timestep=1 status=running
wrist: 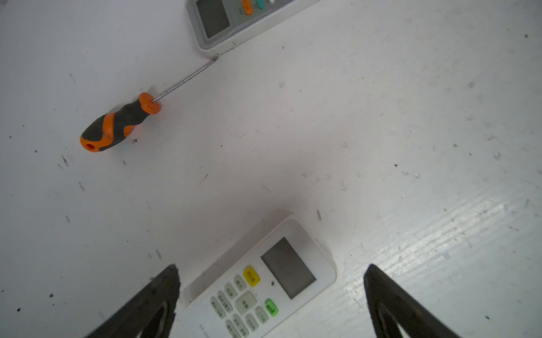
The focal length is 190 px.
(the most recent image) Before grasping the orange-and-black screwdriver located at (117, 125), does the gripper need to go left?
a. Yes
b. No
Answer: a
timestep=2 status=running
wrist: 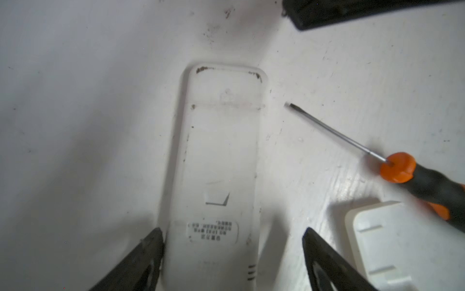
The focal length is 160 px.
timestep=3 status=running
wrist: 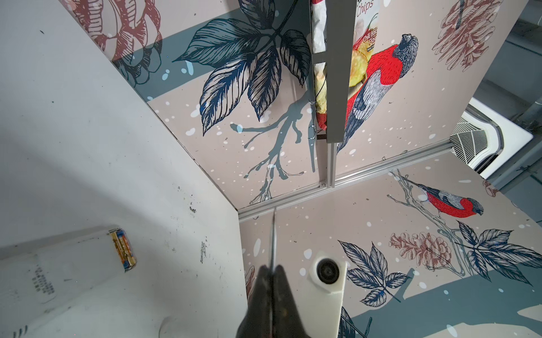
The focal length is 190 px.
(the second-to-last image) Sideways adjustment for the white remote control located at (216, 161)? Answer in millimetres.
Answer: Left: 8 mm
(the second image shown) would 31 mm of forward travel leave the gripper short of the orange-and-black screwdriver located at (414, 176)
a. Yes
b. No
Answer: b
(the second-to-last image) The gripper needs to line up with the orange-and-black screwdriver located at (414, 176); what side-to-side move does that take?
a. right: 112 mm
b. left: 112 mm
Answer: a
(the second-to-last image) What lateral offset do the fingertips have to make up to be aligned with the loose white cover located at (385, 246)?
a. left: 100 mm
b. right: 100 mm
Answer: b
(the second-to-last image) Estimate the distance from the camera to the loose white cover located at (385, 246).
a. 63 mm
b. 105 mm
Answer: b
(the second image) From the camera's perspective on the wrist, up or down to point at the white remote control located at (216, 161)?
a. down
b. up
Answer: b
